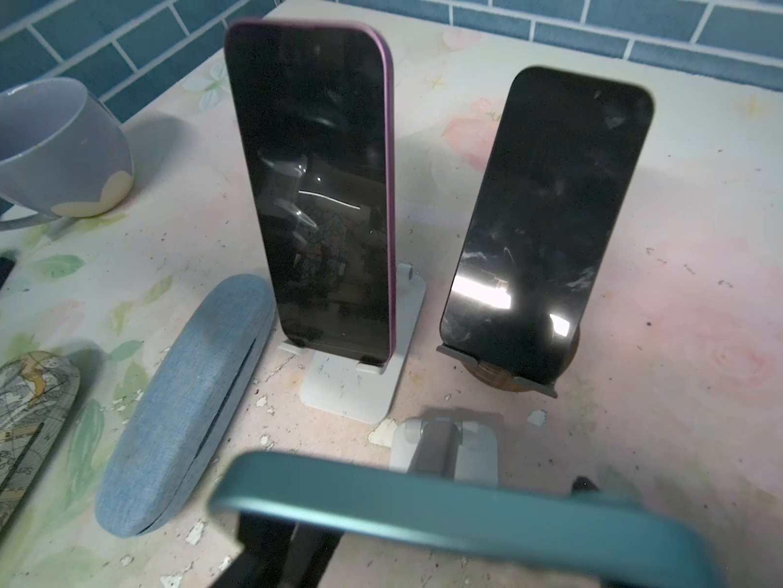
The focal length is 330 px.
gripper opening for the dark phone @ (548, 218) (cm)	7.1
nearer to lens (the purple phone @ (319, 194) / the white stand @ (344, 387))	purple phone
